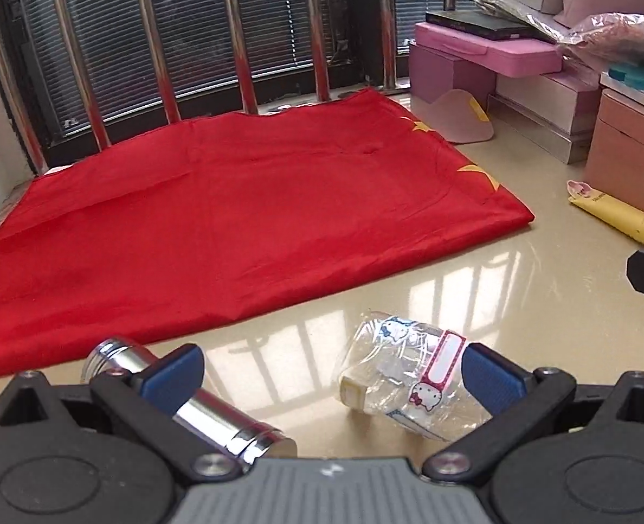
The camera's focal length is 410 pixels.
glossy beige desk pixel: (526, 298)
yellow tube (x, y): (624, 216)
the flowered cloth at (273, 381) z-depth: No flowered cloth in this image.
